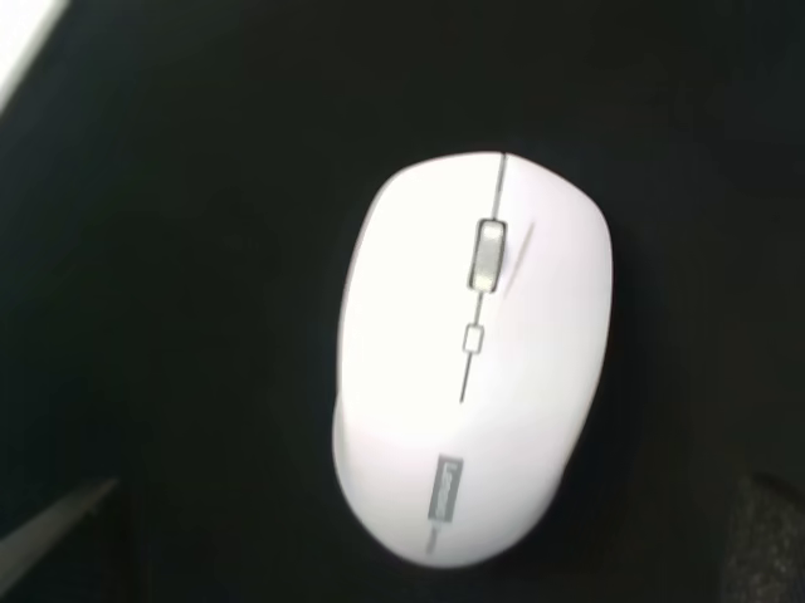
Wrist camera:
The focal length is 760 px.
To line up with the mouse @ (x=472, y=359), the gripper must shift right.
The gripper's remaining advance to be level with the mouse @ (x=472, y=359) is 4.0 centimeters.
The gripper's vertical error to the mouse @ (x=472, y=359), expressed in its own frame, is 0.5 centimeters up.
